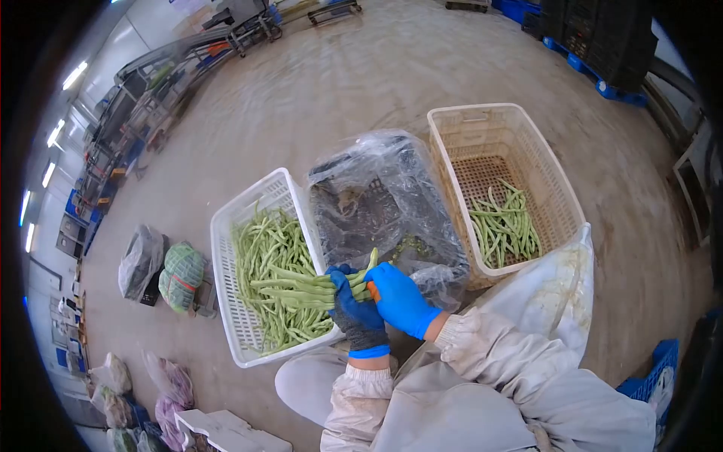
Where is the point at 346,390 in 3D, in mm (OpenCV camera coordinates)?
(-44, 224, 287)

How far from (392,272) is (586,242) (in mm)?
424

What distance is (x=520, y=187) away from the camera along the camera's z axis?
0.903 metres

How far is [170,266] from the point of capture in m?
0.855

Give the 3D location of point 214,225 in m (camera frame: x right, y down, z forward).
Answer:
(-0.637, -0.050, 0.752)

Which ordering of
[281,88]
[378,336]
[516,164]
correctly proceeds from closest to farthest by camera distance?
1. [378,336]
2. [516,164]
3. [281,88]

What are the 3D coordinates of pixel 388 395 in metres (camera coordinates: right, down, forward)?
(0.018, 0.239, 0.296)

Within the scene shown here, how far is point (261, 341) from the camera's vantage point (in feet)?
2.459

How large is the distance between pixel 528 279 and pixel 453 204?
38.4cm

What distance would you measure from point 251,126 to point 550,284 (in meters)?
2.108

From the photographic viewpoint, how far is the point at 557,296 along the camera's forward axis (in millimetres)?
342

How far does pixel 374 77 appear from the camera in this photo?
150.8 cm

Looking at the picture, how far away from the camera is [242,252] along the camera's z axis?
0.837 meters

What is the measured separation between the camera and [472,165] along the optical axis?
1.023 meters

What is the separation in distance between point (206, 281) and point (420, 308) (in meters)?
1.271

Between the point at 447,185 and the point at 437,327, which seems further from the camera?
the point at 447,185

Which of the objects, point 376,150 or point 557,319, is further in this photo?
point 376,150

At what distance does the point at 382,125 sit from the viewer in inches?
49.47

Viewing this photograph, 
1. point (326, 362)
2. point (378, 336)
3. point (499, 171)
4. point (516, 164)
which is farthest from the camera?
point (499, 171)

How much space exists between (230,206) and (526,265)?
0.991 meters

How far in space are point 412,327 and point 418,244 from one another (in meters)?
0.584

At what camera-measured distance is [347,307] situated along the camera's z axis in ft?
1.117
